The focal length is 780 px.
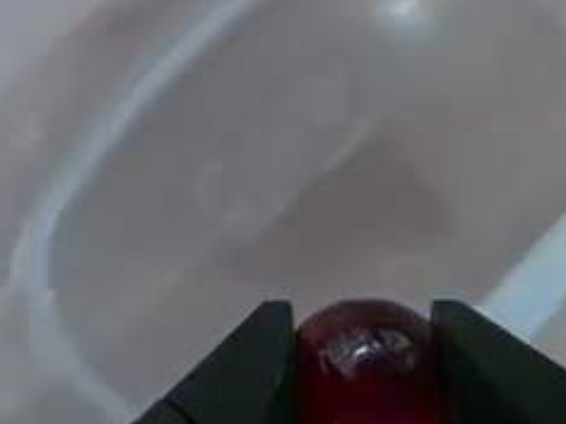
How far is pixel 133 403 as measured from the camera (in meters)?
0.140

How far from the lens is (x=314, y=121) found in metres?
0.130

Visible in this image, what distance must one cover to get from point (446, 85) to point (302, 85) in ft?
0.082

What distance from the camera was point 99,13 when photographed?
0.121m

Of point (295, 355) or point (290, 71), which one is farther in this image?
point (290, 71)

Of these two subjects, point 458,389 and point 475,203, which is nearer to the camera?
point 458,389

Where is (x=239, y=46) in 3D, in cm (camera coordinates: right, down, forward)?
(-0.7, -2.6, 12.5)

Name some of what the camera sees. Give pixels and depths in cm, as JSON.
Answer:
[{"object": "tub", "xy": [249, 128], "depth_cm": 12.9}, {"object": "glossy dark red cherry", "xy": [367, 391], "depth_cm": 9.2}]

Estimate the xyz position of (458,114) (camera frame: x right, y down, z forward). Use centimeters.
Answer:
(3.0, -1.7, 13.4)

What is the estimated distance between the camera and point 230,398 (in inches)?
2.94

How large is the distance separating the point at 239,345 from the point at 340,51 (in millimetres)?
58

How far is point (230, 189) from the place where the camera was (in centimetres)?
13.1

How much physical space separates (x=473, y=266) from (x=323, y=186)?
0.106 ft

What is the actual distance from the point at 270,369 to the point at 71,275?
6.0 centimetres

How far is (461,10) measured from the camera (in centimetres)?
12.9

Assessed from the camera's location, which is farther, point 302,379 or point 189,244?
point 189,244

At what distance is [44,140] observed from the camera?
0.125 metres

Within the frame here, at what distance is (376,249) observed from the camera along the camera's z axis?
0.452 feet
